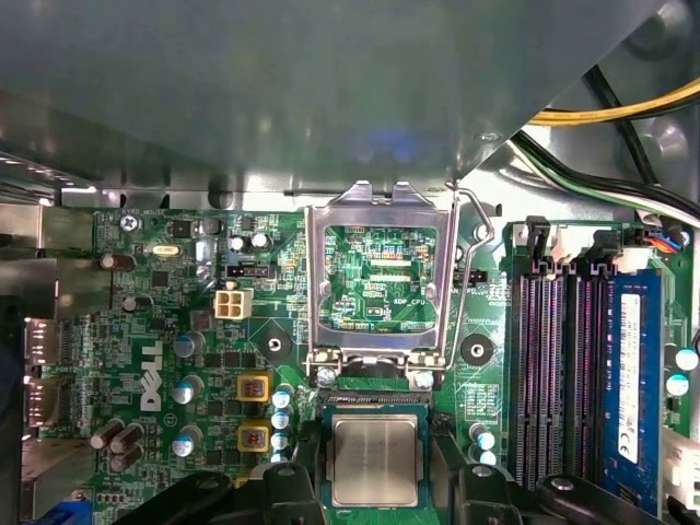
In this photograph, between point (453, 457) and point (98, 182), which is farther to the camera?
point (98, 182)

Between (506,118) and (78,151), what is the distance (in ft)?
0.356

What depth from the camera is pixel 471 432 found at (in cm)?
16.0

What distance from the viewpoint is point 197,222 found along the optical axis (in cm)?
16.3

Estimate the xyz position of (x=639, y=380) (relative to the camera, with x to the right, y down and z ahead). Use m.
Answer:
(0.092, 0.035, 0.135)

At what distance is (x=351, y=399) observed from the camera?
0.505 feet

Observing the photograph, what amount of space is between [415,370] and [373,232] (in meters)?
0.053

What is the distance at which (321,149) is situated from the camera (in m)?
0.109

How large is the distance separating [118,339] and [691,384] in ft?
0.713

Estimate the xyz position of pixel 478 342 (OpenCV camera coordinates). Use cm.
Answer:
(4.8, 2.8, 16.1)

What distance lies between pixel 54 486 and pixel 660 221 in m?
0.229

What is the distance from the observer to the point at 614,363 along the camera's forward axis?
150 millimetres

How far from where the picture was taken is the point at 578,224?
0.518 feet

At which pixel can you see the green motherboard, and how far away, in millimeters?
[165,328], 162 millimeters

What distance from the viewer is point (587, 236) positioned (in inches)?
5.72

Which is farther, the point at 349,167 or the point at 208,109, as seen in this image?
the point at 349,167

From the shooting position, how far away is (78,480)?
0.497 ft

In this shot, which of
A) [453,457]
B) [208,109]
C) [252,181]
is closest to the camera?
[208,109]
